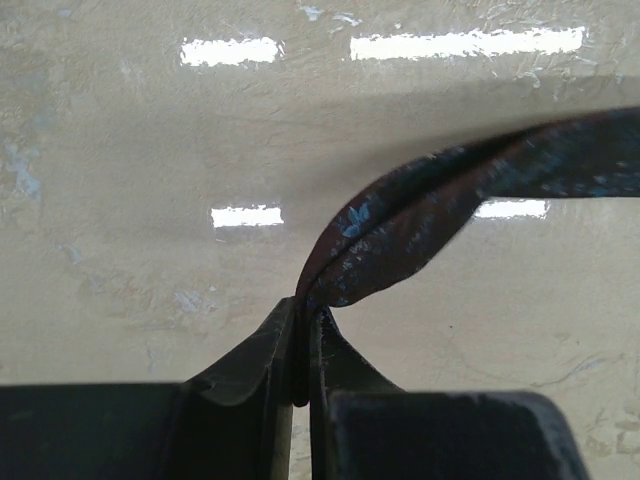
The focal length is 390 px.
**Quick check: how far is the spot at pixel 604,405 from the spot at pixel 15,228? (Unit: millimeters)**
My estimate is 388 millimeters.

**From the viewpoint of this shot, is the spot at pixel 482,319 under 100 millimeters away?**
No

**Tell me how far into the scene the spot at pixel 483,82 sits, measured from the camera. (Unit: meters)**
I'd estimate 0.189 meters.

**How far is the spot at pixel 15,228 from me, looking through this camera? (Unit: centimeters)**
Around 21.8 centimeters.

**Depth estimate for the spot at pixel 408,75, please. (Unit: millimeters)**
Somewhere near 188 millimeters.

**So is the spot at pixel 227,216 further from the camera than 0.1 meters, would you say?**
Yes

